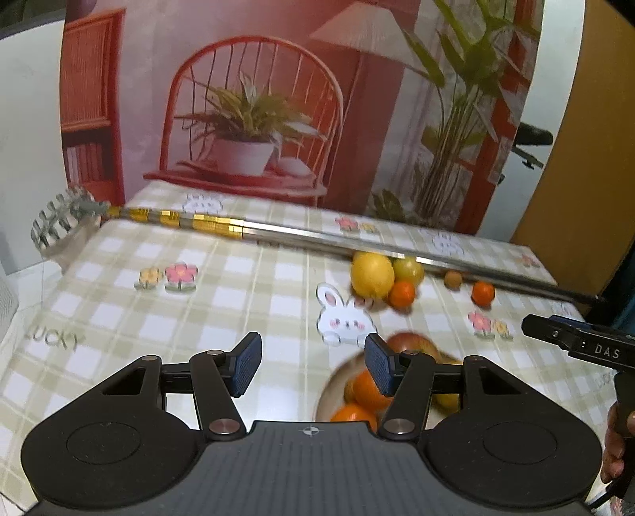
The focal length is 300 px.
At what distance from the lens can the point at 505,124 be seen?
637 millimetres

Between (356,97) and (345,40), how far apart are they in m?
0.14

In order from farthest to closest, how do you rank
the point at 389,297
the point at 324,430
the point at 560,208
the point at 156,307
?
the point at 560,208
the point at 389,297
the point at 156,307
the point at 324,430

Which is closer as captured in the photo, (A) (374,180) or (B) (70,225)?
(B) (70,225)

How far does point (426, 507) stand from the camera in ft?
0.12

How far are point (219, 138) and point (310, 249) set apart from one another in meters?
0.40

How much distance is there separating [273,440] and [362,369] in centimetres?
23.0

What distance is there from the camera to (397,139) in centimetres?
67.3

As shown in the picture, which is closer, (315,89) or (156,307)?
(156,307)

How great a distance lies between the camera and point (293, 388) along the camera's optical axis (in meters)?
0.26

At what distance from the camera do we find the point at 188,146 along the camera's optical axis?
0.64 metres

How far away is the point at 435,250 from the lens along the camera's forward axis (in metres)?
0.53

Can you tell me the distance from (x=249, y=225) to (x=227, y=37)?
0.45 m

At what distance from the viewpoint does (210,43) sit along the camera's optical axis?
1.588ft

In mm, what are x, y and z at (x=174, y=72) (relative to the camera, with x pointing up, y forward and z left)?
(444, 511, 309)

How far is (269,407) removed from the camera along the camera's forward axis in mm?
244

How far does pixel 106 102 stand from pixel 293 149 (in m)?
0.50

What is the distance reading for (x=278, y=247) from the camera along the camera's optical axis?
435 mm

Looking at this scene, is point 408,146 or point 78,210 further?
point 408,146

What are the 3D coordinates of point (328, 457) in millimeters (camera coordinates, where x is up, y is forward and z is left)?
(-41, 54, -4)

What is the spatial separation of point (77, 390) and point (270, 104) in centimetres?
64.5

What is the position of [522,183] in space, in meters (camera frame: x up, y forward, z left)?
(0.333, 0.922, -0.842)

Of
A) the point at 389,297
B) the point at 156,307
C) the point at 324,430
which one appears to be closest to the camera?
the point at 324,430
